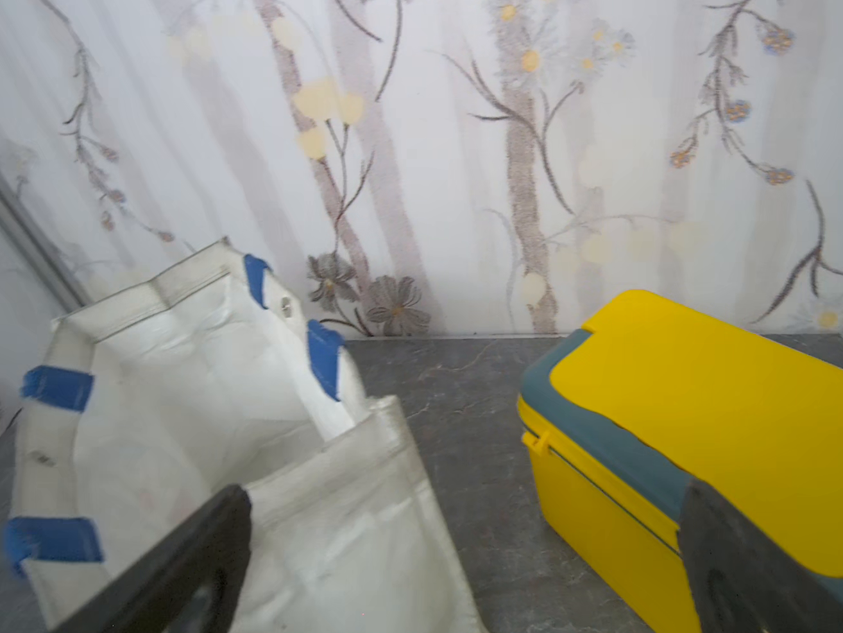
Looking at this frame, how far are the fingertips from the white tote near (188, 391)?
[1] 28.0 in [2] 16.4 in
2
Side offset from my fingertips to the yellow box near (663, 398)?
[1] left by 5.2 in [2] right by 5.2 in
2
What is the distance between the camera and the yellow box near (663, 398)?
[1] 16.4 in [2] 5.1 in [3] 7.6 in [4] 11.1 in
4
